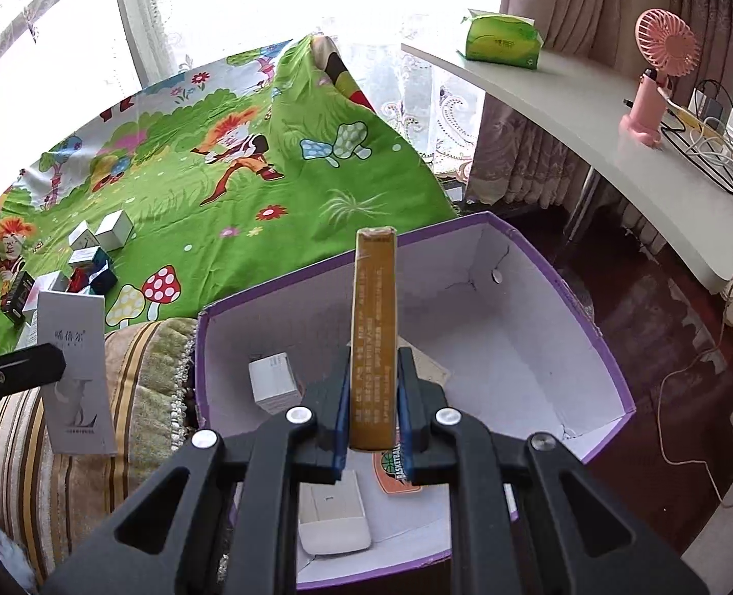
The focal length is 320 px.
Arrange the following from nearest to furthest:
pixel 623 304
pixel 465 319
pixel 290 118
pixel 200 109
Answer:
1. pixel 465 319
2. pixel 290 118
3. pixel 200 109
4. pixel 623 304

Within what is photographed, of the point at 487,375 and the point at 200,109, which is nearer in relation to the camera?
the point at 487,375

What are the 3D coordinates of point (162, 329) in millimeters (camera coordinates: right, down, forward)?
(-173, 30, 227)

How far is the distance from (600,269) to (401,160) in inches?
46.46

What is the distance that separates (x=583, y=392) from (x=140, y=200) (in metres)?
0.637

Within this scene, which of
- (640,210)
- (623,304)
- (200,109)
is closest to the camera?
(640,210)

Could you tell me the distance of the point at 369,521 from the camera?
24.0 cm

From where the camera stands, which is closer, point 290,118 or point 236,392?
point 236,392

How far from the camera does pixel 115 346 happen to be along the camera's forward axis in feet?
0.620

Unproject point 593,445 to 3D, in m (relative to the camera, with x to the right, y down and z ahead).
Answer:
(0.173, 0.120, 0.177)

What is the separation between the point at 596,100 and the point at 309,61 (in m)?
0.445

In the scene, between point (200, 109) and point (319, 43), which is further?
point (200, 109)

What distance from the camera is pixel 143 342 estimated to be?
20.5 cm

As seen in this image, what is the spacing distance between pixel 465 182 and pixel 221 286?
969mm

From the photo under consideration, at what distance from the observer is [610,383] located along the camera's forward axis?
19.5 centimetres

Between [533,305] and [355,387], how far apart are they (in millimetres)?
254

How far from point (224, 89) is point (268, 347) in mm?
550

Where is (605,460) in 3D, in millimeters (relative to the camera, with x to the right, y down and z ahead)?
(694, 506, 637)

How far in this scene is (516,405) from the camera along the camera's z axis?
29.0 cm

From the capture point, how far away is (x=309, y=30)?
51.6 cm

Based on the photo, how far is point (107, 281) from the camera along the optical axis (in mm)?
285

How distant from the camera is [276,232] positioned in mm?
306

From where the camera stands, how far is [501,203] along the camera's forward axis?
3.415 ft
